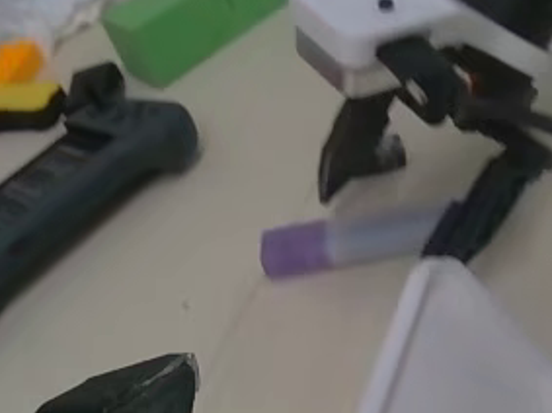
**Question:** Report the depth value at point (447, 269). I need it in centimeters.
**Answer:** 27.0 cm

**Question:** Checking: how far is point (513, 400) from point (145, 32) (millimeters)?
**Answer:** 491 mm

